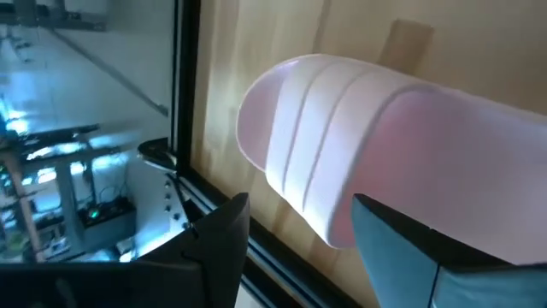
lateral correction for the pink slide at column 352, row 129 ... right
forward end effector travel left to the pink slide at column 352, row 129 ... 25 millimeters
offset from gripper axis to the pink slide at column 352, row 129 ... 24 millimeters to the right, 24 millimeters up
